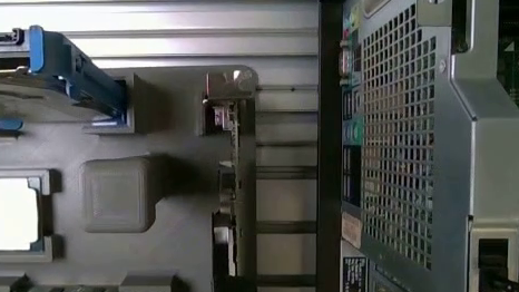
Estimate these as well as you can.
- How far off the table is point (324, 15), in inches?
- ~0.7in.
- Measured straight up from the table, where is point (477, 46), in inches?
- ~6.0in.
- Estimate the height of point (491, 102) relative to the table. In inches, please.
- ~6.4in.
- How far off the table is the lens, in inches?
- ~12.4in.
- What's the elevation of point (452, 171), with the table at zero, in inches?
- ~6.1in.
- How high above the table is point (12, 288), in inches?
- ~1.0in.
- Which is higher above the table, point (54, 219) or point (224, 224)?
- Point (224, 224).
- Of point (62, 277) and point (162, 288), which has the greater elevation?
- Point (162, 288).
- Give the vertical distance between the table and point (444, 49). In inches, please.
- ~5.9in.
